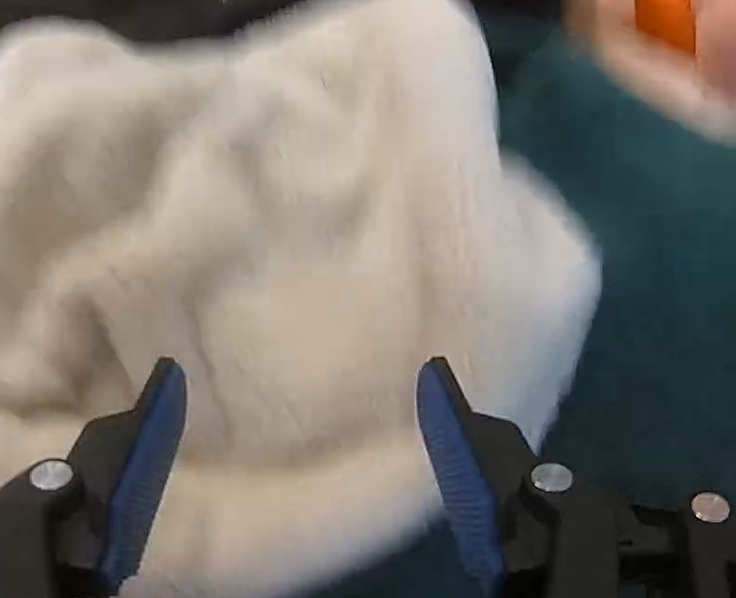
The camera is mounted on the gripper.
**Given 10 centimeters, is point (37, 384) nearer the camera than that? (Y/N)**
N

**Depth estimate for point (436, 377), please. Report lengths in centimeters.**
11.3 centimeters

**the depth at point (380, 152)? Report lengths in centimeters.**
19.4 centimeters

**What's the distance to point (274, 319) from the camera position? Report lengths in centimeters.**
17.4 centimeters

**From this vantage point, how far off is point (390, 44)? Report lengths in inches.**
8.5 inches

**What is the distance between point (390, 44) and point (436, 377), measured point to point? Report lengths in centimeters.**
15.7 centimeters

